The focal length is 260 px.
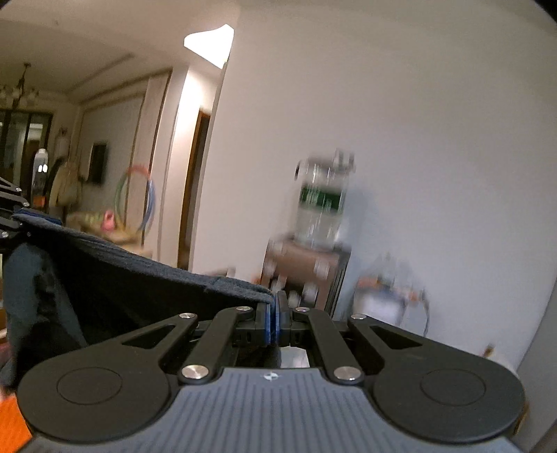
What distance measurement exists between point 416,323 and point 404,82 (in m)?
0.928

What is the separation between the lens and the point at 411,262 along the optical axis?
2.982ft

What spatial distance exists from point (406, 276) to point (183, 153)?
2.659 metres

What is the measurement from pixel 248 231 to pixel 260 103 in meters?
0.634

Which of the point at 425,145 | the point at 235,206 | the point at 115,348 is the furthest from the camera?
the point at 235,206

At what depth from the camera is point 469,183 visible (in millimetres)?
772

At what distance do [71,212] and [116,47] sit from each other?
299.0cm

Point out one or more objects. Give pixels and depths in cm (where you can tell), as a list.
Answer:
- small stand (303,265): 86.9 cm
- water bottle (322,205)
- white wall (417,139): 84.9 cm

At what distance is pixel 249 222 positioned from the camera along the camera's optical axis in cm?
122.1

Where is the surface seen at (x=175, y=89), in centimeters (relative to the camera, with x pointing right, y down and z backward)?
(-112.4, -168.0, -249.9)

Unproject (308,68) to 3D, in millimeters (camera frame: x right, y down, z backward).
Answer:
(166, -774, -1015)

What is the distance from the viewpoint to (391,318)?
0.646 meters

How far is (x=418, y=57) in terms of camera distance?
77.7cm

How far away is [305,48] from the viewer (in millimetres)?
1007

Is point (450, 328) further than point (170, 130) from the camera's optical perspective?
No

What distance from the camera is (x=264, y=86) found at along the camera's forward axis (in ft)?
3.700

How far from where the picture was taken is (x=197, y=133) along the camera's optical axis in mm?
2864

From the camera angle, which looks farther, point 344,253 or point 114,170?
point 114,170
